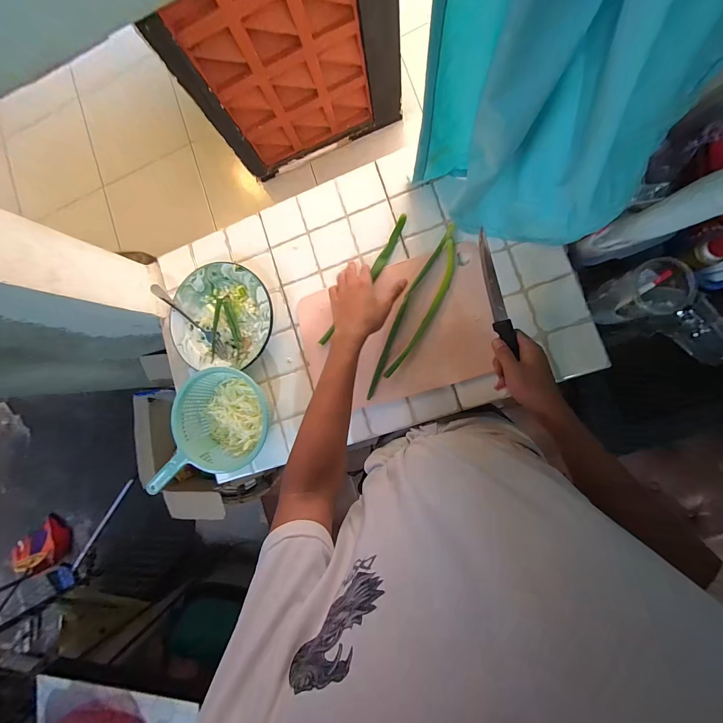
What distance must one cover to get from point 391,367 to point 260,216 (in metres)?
0.407

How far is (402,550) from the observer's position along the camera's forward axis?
0.238m

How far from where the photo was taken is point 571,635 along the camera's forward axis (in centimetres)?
16.6

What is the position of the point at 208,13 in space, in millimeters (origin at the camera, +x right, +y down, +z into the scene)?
(-466, -1057, 924)

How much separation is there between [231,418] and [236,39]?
1.265 metres

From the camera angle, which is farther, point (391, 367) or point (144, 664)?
point (144, 664)

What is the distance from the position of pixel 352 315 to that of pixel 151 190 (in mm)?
1924

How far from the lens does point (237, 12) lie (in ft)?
3.104

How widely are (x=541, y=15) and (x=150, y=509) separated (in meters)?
2.008

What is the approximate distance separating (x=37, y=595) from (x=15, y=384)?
148.2 centimetres

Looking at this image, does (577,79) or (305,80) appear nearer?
(577,79)

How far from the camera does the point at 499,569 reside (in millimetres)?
206

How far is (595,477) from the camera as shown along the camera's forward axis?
37.8 cm

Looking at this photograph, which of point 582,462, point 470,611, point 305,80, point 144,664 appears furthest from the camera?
point 305,80

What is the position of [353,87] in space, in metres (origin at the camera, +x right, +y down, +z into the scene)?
(-0.036, -1.163, 1.286)

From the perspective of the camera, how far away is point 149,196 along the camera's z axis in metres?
1.707

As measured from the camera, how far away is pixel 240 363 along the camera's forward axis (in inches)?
22.89

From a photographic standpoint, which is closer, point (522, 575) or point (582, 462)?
point (522, 575)

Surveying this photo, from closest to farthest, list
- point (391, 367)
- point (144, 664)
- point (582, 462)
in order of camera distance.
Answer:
point (582, 462) → point (391, 367) → point (144, 664)

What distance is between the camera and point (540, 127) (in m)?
0.364

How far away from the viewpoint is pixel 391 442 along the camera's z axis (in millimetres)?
565

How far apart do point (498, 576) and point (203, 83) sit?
1.585 meters

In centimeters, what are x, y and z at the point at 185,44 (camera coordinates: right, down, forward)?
(-56.8, -102.2, 97.9)
